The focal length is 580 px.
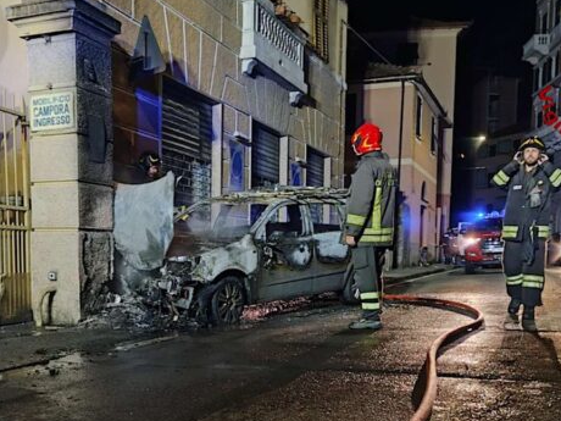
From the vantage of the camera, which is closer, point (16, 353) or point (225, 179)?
point (16, 353)

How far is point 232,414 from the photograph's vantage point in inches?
132

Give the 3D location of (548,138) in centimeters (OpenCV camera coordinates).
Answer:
(1752, -471, 3709)

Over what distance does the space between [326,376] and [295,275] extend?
3.28 m

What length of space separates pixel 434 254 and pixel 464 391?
81.5ft

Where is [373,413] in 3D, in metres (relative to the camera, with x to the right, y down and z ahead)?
(0.52, 1.14, 3.25)

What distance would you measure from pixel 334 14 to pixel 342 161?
4.08 m

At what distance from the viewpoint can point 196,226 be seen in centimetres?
771

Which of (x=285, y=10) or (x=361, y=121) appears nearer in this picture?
(x=285, y=10)

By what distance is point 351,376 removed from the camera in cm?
405

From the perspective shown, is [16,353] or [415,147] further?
[415,147]

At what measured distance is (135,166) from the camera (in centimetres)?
799

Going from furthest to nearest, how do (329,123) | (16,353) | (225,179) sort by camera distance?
(329,123), (225,179), (16,353)

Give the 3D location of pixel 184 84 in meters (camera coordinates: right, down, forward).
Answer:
(-1.47, -1.93, 8.99)

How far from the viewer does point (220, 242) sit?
6.84 meters

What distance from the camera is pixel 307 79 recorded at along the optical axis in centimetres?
1397

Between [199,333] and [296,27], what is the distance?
851 cm

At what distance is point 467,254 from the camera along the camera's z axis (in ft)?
52.0

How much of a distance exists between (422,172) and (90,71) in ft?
67.6

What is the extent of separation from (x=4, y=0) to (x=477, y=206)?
43.1 m

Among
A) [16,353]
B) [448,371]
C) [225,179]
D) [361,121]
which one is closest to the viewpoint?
[448,371]

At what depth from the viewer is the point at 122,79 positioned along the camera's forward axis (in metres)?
7.69

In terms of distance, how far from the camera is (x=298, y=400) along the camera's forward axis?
356cm
